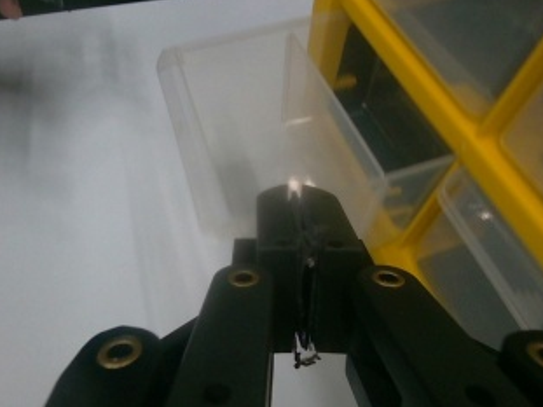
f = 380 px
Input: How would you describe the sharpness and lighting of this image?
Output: The image is rather soft and grainy, with dim, muted lighting.
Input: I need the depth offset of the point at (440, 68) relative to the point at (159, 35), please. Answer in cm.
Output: -20.6 centimetres.
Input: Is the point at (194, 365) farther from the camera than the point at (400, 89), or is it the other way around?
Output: The point at (400, 89).
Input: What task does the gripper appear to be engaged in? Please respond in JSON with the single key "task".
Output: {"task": "handling a clear plastic drawer at a yellow storage cabinet, possibly pulling it out or pushing it in"}
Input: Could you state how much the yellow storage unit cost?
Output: The price of the yellow storage unit cannot be determined from the photo.
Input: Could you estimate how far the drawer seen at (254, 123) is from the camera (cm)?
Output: 26.5 centimetres.
